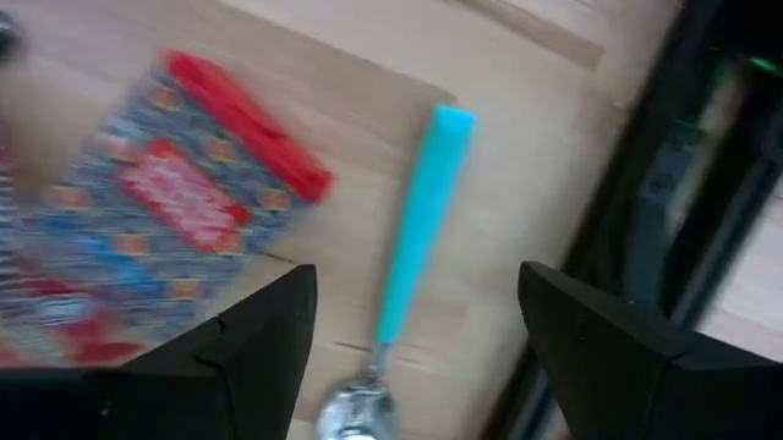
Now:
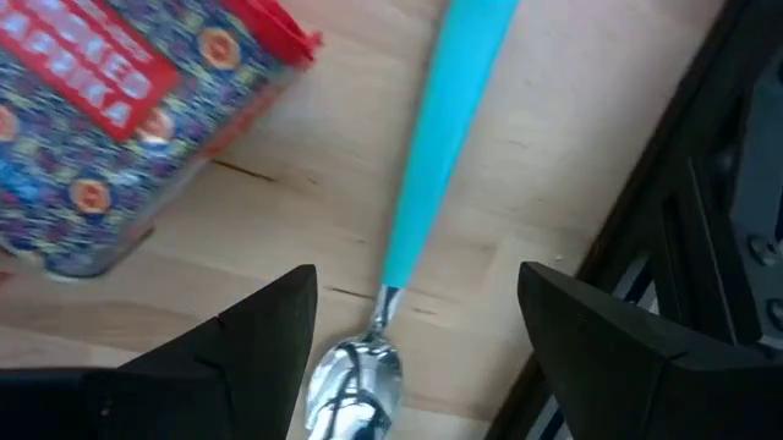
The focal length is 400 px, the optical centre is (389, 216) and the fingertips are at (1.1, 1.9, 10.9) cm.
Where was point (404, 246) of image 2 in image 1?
[394, 309]
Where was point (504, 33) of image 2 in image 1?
[462, 157]
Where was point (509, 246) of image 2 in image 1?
[476, 309]
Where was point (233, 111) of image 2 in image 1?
[279, 233]
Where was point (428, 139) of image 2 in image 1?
[411, 231]
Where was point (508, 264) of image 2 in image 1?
[476, 324]
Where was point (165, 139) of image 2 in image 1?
[235, 252]
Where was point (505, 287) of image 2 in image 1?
[475, 341]
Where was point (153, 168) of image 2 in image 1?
[224, 269]
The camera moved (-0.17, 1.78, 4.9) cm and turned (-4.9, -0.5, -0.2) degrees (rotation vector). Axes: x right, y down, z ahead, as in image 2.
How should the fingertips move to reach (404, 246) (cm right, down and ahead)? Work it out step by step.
Same point in image 1: (394, 309)
Lens distortion: small
With the camera's turn undone = (394, 309) rotated by (4.9, 0.5, 0.2) degrees = (397, 274)
Parallax in y = 274 - 246 = 28 px
Pixels from centre = 274 - 216 = 58 px
Depth = (focal length * move down - pixels from centre * move ahead) / parallax = (400 * 1.78 - 58 * 4.9) / 28 = (712 - 284.2) / 28 = 427.8 / 28 = 15.3 cm
Right of the camera = (x - centre x) * depth / focal length = (404 - 389) * 15.3 / 400 = 0.6 cm
Down from the camera = (y - centre y) * depth / focal length = (246 - 216) * 15.3 / 400 = 1.1 cm
From the fingertips = (right, down, depth) - fingertips = (0.6, 1.1, 15.3) - (1.1, 1.9, 10.9) = (-0.5, -0.8, 4.4) cm
Is that point where the fingertips would close? no
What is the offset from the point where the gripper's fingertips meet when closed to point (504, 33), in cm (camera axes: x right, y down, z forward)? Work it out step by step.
Same point in image 1: (462, 157)
Lens distortion: small
With the camera's turn undone = (462, 157) rotated by (4.9, 0.5, 0.2) degrees = (467, 122)
Parallax in y = 122 - 33 = 89 px
Pixels from centre = 122 - 216 = -94 px
Depth = (focal length * move down - pixels from centre * move ahead) / parallax = (400 * 1.78 - (-94) * 4.9) / 89 = (712 - (-460.6)) / 89 = 1172.6 / 89 = 13.2 cm
Right of the camera = (x - centre x) * depth / focal length = (504 - 389) * 13.2 / 400 = 3.8 cm
Down from the camera = (y - centre y) * depth / focal length = (33 - 216) * 13.2 / 400 = -6.0 cm
From the fingertips = (right, down, depth) - fingertips = (3.8, -6.0, 13.2) - (1.1, 1.9, 10.9) = (2.7, -7.9, 2.3) cm
Is that point where the fingertips would close? no
